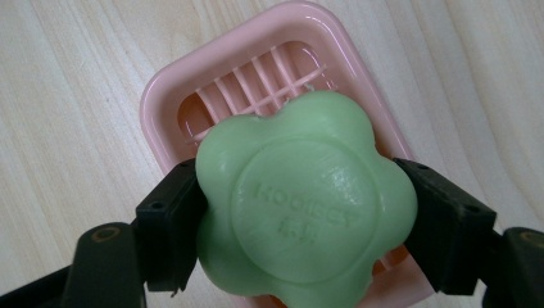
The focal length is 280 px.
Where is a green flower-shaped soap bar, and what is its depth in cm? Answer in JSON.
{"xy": [311, 213], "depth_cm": 6.6}
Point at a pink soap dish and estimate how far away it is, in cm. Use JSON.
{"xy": [286, 55], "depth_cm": 11.8}
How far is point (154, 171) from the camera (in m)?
0.140
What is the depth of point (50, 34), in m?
0.141
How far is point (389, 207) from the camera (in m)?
0.067
